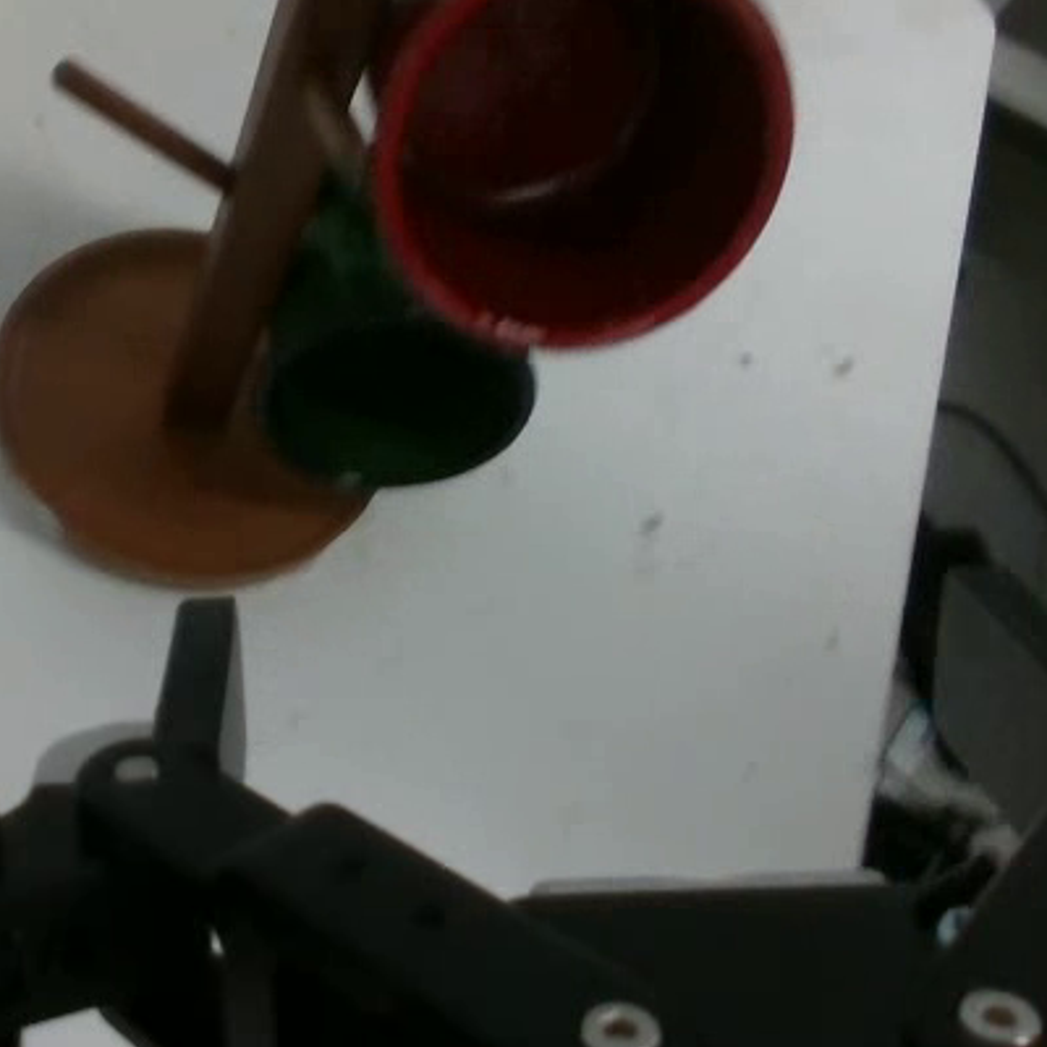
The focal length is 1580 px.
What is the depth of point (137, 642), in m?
0.53
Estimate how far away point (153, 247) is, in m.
0.58
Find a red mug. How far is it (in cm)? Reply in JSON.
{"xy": [590, 121], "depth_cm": 43.4}
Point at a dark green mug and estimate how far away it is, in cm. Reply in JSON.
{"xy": [380, 396], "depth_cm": 53.0}
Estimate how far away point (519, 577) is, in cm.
58.4
